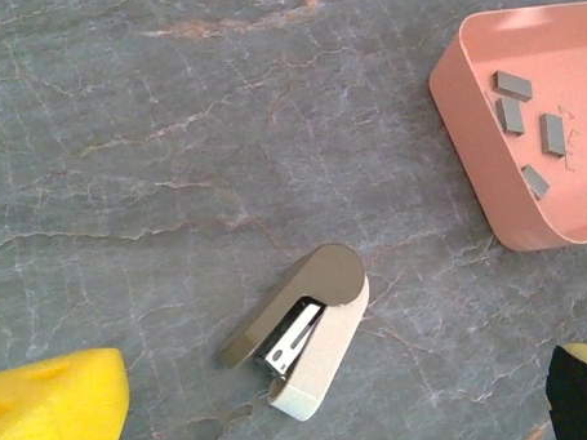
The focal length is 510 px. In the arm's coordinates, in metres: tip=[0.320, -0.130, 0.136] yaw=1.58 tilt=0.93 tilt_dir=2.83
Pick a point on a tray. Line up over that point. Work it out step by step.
Tray: at (477, 145)
Spot straight below the gripper: (218, 391)
Offset right in the picture ≈ 0.119 m
Offset up in the picture ≈ 0.118 m
Picture right, in the arm's axes = (cos(yaw), sin(yaw)) = (cos(1.58), sin(1.58)) = (-0.009, 1.000)
Picture up, in the arm's axes = (-sin(yaw), cos(yaw)) = (-1.000, -0.009)
Move = offset right × picture right + offset up × picture up = 0.119 × (-0.009, 1.000) + 0.118 × (-1.000, -0.009) = (-0.119, 0.118) m
Goal = tip + move = (0.320, -0.130) + (-0.119, 0.118) = (0.201, -0.012) m
Distance to move = √((-0.119)² + 0.118²) = 0.168 m
Lined up before moving (within 0.02 m)? 0.168 ≥ 0.02, so no
